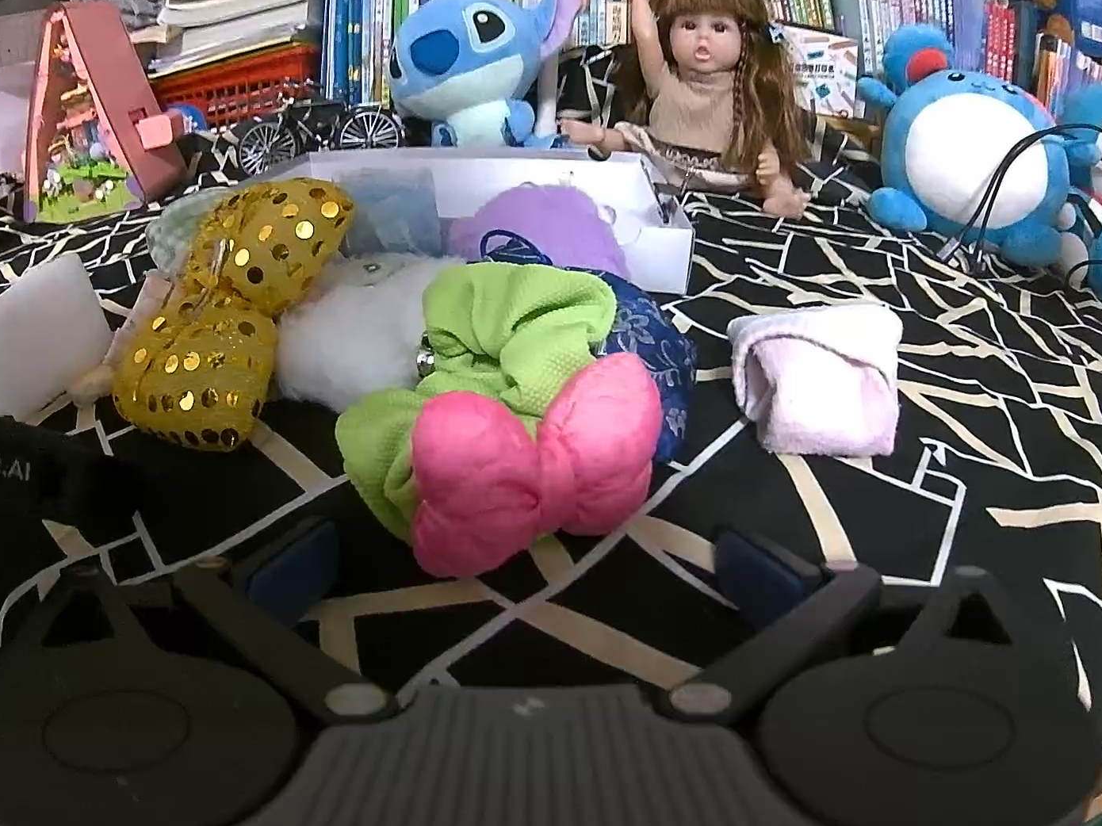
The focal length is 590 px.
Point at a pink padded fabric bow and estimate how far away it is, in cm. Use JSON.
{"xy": [495, 489], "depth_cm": 12.8}
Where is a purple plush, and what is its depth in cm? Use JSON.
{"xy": [560, 220], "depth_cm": 25.1}
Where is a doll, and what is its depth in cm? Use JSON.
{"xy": [705, 66], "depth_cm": 46.5}
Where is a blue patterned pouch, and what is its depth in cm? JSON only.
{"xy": [644, 331], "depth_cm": 19.2}
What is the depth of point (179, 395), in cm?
16.5
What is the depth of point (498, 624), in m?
0.133
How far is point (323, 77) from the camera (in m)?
0.573
